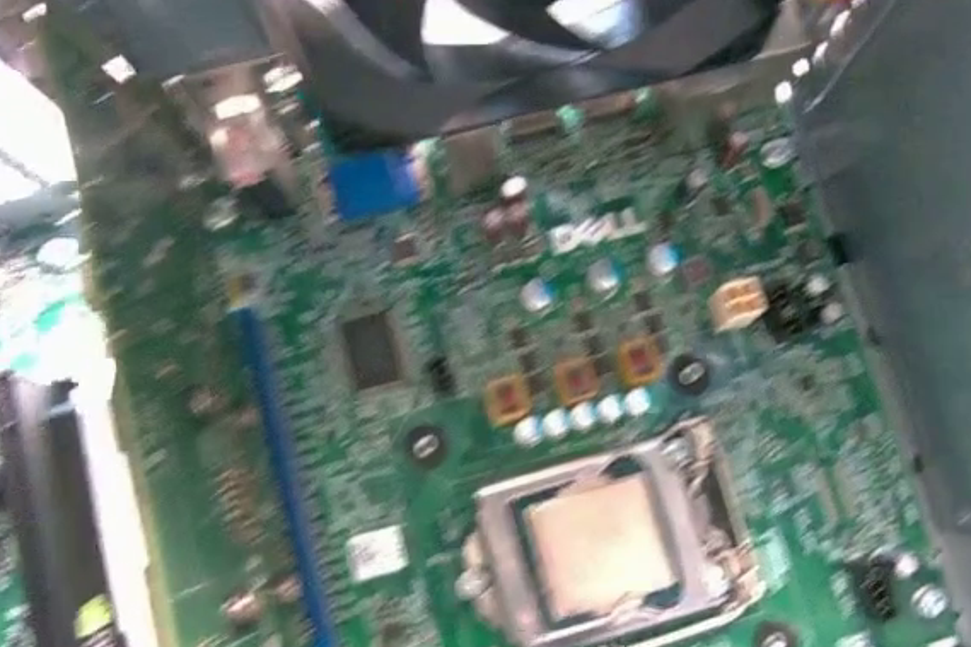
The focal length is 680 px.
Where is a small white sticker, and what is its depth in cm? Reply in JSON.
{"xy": [374, 552], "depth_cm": 17.8}
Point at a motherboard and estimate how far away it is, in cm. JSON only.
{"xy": [495, 429], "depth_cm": 18.3}
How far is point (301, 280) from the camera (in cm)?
18.7
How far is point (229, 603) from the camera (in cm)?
12.6
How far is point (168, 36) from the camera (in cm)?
14.0
